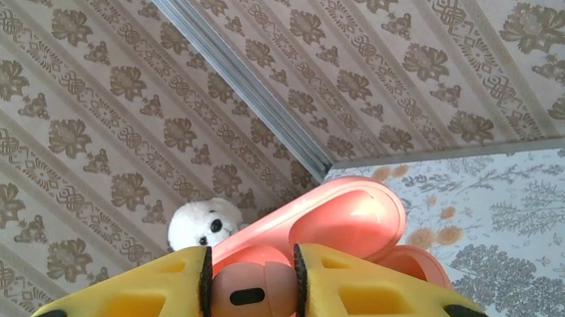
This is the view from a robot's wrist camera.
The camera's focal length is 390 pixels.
Sideways distance, fingertips to the matching salmon-pink earbud near (x=243, y=296)? Answer in a sentence.
Answer:
It's 0.1 inches to the left.
